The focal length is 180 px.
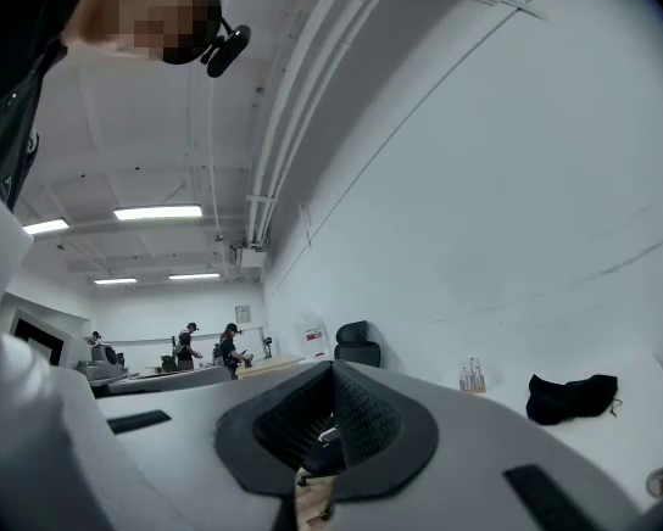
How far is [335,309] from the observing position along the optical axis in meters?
1.737

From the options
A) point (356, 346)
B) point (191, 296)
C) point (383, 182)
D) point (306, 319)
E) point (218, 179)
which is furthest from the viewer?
point (191, 296)

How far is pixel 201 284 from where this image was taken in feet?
16.683

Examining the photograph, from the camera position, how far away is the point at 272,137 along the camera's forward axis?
1.412 meters

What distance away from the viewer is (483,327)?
631 mm

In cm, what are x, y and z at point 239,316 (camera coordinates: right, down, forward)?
(-289.7, 158.5, 529.9)

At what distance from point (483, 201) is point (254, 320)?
6.076 m

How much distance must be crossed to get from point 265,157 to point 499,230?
6.270 ft

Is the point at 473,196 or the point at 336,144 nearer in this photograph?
the point at 473,196

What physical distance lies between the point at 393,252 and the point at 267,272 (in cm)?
409.0

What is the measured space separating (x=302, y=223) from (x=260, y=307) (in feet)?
14.098

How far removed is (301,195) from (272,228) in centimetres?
179.1

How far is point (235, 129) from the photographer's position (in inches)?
79.62

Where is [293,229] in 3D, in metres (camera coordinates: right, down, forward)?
(-0.580, -0.546, 2.717)

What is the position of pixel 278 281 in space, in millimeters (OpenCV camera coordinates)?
(-1089, 336, 3672)

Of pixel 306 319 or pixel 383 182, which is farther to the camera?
pixel 306 319

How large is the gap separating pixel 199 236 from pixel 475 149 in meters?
4.741

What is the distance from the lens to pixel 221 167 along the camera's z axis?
8.066 feet

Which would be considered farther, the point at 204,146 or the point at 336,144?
the point at 204,146

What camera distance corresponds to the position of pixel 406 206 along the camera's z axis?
984 millimetres

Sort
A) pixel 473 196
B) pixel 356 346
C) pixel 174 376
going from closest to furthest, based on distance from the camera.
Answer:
pixel 174 376
pixel 473 196
pixel 356 346

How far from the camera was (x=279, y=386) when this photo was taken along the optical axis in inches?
3.00

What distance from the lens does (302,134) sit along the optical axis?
4.779 ft
